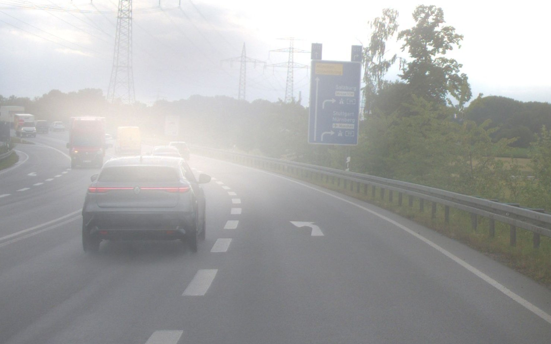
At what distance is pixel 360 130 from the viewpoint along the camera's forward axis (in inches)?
2784

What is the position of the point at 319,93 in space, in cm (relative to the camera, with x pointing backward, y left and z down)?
(-7030, -245, -430)

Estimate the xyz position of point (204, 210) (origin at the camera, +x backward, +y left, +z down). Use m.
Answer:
(-18.53, 1.03, 0.56)

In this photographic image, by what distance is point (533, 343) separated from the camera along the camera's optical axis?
10507 mm

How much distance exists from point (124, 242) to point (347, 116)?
173 feet

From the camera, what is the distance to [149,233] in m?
18.5

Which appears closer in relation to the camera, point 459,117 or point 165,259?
point 165,259

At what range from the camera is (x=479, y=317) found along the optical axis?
12.0 meters

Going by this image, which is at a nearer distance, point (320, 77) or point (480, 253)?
point (480, 253)

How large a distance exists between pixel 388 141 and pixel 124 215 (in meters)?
58.4

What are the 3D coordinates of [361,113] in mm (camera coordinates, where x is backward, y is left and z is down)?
(-70694, -4718, -3216)

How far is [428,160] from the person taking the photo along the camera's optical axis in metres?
64.3

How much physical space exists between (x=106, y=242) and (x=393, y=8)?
52880 mm

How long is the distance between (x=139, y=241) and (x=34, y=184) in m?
1.71

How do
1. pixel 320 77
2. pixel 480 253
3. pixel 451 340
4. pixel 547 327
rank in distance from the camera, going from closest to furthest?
1. pixel 451 340
2. pixel 547 327
3. pixel 480 253
4. pixel 320 77

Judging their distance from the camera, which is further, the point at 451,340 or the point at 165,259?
the point at 165,259

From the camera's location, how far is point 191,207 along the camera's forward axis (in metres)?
18.6

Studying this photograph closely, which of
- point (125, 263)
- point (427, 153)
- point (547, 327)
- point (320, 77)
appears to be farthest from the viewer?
point (320, 77)

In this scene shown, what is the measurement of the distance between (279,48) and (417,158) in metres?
10.1

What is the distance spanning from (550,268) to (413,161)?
58.3 m

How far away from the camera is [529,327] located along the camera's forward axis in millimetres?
11437

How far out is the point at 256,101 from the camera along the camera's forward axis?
2772 inches

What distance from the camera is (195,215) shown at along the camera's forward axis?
18528 millimetres
